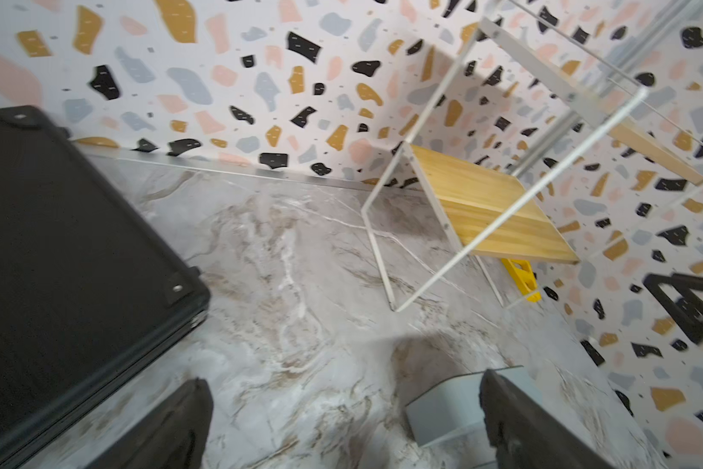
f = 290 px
- how far is the black case near [71, 295] in front of gripper along the direction its pointing
- Around 12.5 cm to go.
- Need the left-right offset of the black case near [71, 295] wrt the fingertips.
- Maybe 22.7 cm left.
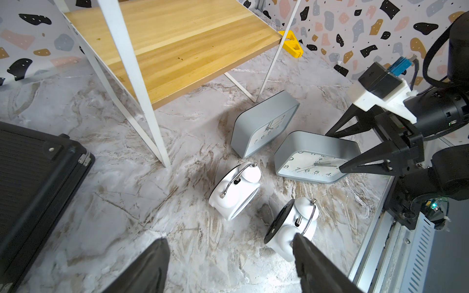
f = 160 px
- how far is the black case near [46, 164] in front of gripper along the direction its pointing
- Around 14.0 cm to go.
- Need the left-right offset of the grey clock near [262, 121] wrt the fingertips.
- Maybe 5.5 cm right.
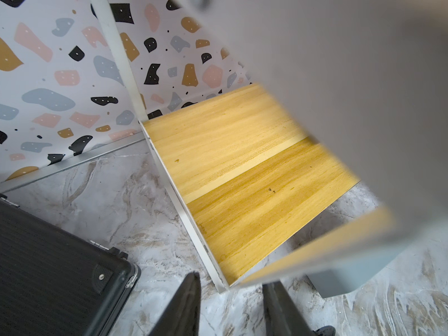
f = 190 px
- how far is the black case near [37, 291] in front of gripper along the direction its pointing
- Around 7.6 cm to go.
- Need the left-right offset of the black case near [37, 291] wrt the fingertips.
- Maybe 22.6 cm left.
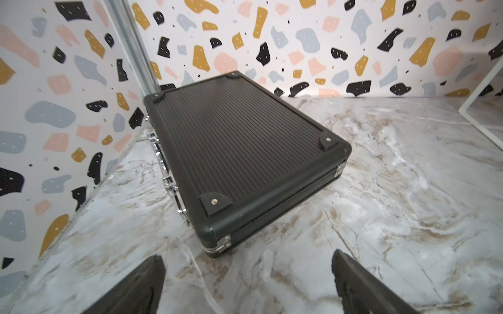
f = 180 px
- how far is the black case near [250, 156] in front of gripper along the direction its pointing
- Around 12.6 cm to go.
- Need the left-right offset of the black case near [250, 156] wrt the fingertips.
- Maybe 0.2 cm right.
